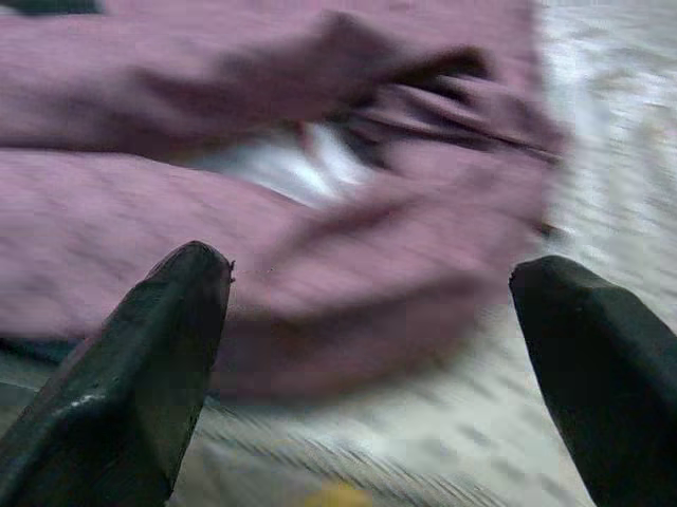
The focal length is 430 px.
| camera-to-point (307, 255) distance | 0.136 meters. |
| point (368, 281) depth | 0.138 meters. |
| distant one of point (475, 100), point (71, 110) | Point (475, 100). |
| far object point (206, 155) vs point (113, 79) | Point (206, 155). |
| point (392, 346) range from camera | 0.160 meters. |
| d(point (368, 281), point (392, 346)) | 0.036 meters. |
